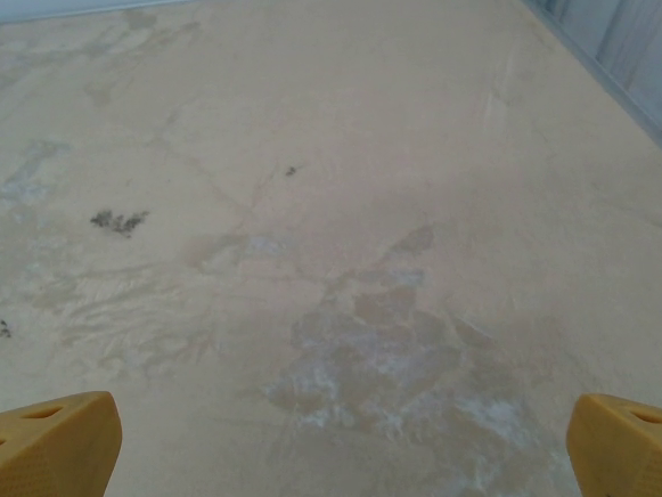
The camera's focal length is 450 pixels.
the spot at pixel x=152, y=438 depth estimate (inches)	6.9
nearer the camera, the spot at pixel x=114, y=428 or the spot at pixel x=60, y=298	spot at pixel x=114, y=428
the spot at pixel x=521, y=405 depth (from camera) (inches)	6.9
